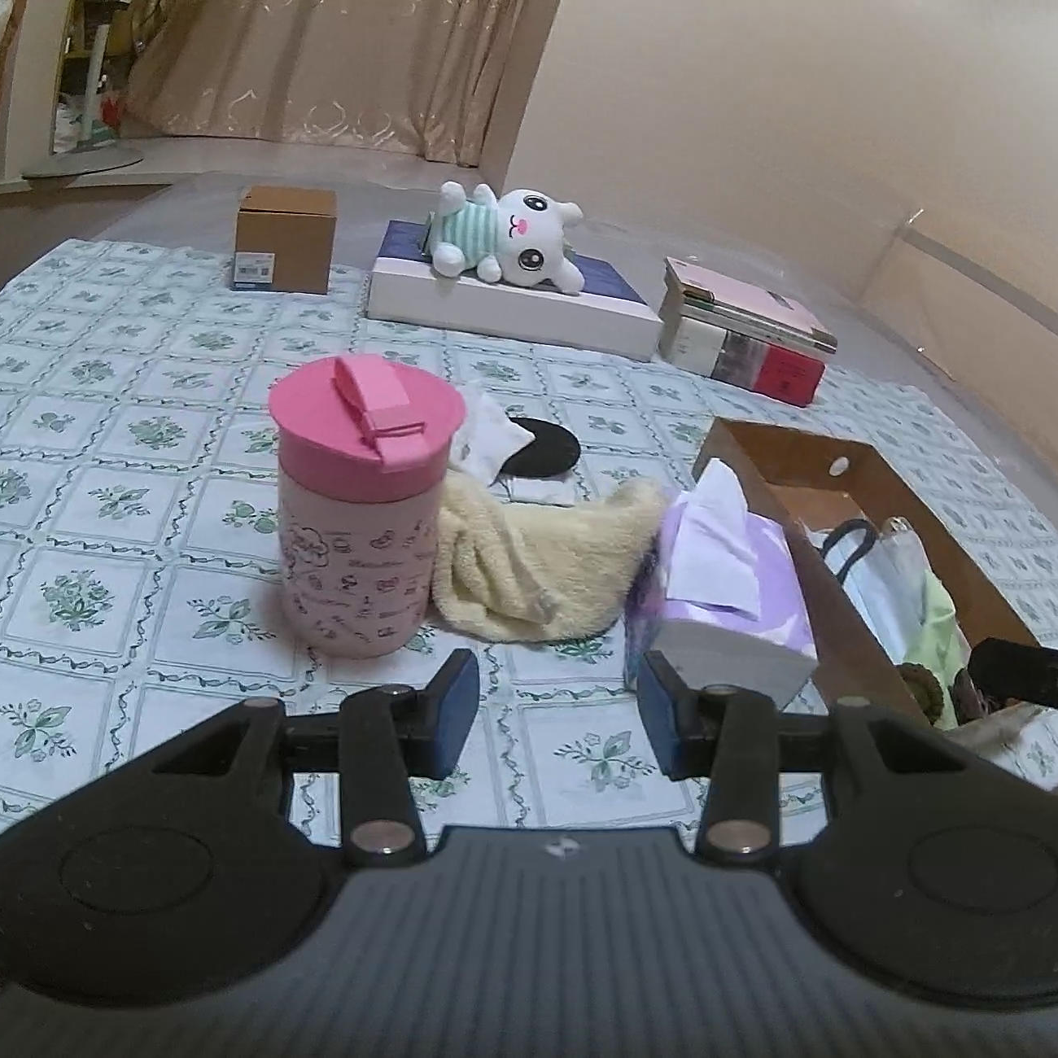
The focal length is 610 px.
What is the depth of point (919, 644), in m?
0.374
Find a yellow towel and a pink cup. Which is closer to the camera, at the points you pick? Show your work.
Yellow towel: pixel (520, 570), depth: about 34.1 cm
Pink cup: pixel (366, 427), depth: about 23.5 cm
Comparison: 23.5 < 34.1
Closer: pink cup
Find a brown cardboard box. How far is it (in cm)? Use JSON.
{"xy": [285, 225], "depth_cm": 59.4}
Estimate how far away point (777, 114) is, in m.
1.336
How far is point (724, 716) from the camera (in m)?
0.096
